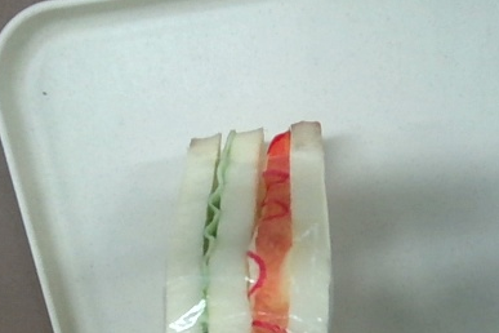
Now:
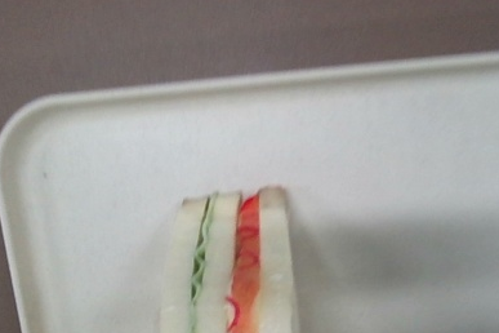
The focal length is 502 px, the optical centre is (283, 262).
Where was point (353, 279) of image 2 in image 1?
[376, 187]
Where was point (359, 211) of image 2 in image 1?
[380, 113]
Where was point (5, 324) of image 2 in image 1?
[16, 257]
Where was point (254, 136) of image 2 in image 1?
[266, 37]
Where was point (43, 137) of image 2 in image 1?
[39, 50]
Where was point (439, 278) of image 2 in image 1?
[464, 181]
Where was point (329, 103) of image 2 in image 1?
out of view
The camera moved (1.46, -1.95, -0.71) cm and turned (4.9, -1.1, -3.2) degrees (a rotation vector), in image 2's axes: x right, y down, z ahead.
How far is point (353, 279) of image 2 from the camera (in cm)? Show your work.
Same point in image 1: (376, 187)
Lens distortion: small
Without the rotation = (376, 187) rotated by (-4.9, 1.1, 3.2) degrees = (388, 236)
Parallax in y = 236 − 279 = -43 px
Pixels from centre = 236 − 262 = -26 px
Depth = (focal length × move down − pixels from centre × move ahead) ÷ parallax = (502 × (-1.95) − (-26) × (-0.71)) ÷ (-43) = (-978.9 − 18.46) ÷ (-43) = -997.36 ÷ (-43) = 23.2 cm
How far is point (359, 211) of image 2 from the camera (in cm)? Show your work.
Same point in image 1: (380, 113)
Lens distortion: small
Without the rotation = (380, 113) rotated by (-4.9, 1.1, 3.2) degrees = (395, 164)
Parallax in y = 164 − 211 = -47 px
Pixels from centre = 164 − 262 = -98 px
Depth = (focal length × move down − pixels from centre × move ahead) ÷ parallax = (502 × (-1.95) − (-98) × (-0.71)) ÷ (-47) = (-978.9 − 69.58) ÷ (-47) = -1048.48 ÷ (-47) = 22.3 cm
